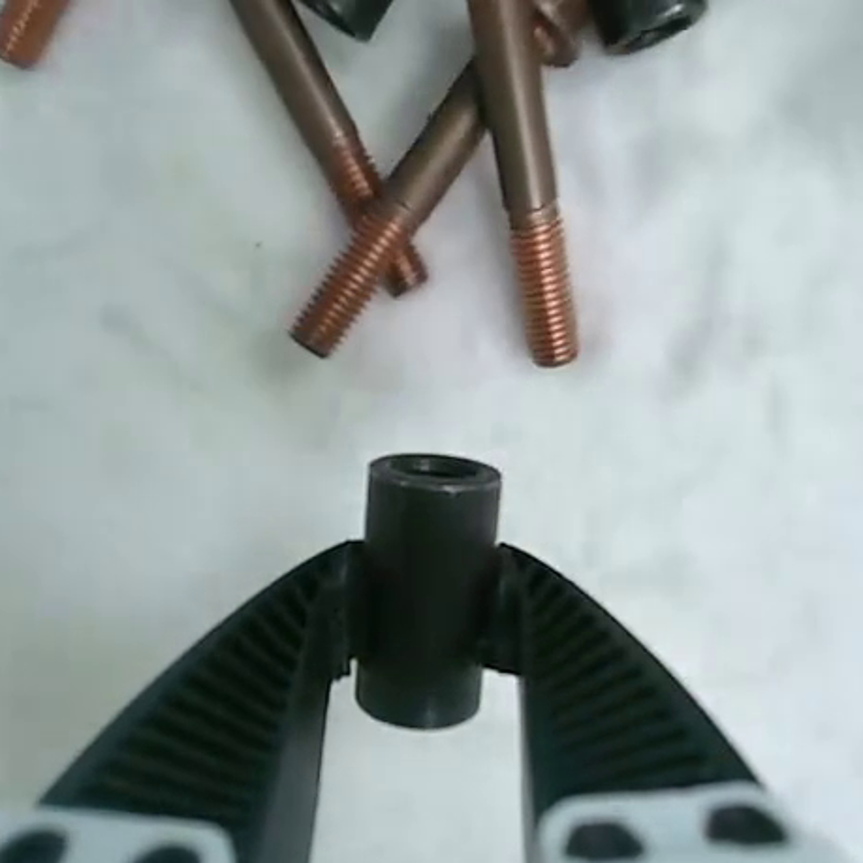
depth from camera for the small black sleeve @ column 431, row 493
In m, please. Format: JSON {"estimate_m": 0.119}
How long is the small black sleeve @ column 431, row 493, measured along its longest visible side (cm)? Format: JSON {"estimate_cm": 4.1}
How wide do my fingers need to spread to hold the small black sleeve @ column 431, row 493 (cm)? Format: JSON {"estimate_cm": 1.6}
